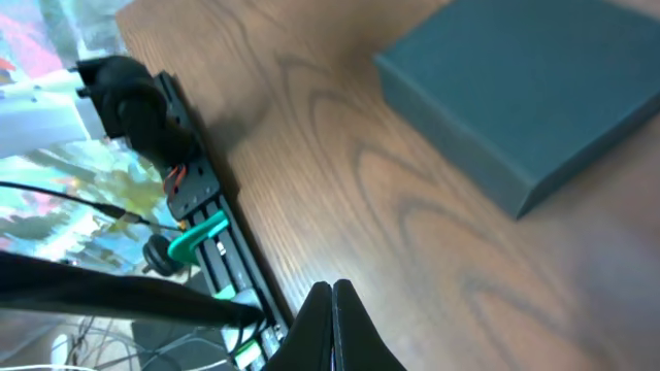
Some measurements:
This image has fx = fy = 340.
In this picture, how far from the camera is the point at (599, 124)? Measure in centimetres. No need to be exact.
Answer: 25 cm
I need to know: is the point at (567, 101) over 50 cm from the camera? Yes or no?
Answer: no
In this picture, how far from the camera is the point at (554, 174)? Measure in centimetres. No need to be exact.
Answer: 25 cm
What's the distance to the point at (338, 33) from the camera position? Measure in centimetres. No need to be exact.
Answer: 50 cm
